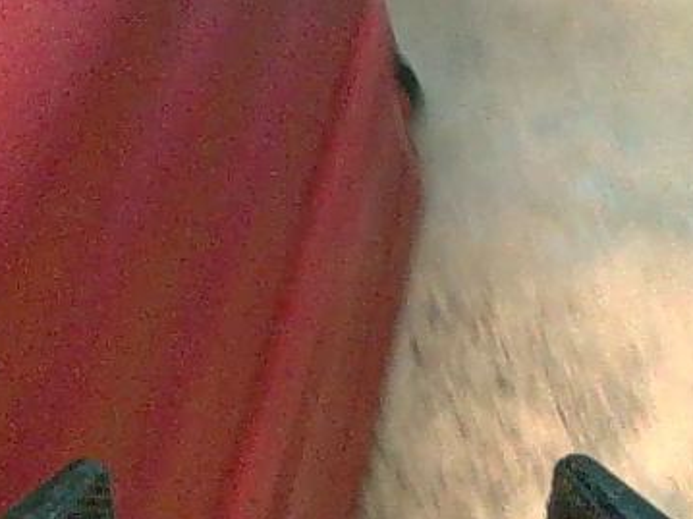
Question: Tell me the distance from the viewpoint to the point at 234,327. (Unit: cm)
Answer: approximately 20.1 centimetres

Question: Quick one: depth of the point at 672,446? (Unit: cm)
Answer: approximately 28.7 centimetres

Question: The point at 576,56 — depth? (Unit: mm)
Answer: approximately 375 millimetres

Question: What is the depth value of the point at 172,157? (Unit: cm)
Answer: approximately 17.2 centimetres

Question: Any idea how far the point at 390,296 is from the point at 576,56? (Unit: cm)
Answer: approximately 15.9 centimetres

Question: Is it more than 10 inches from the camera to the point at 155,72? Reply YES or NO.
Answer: NO

